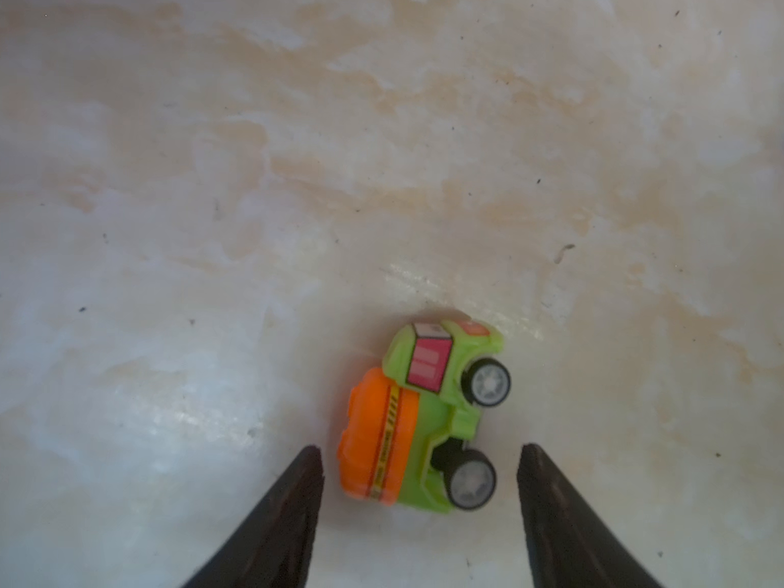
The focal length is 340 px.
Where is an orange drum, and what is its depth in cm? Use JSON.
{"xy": [383, 406], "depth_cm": 8.3}
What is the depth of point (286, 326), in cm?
10.2
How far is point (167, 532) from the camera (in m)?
0.097
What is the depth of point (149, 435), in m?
0.096
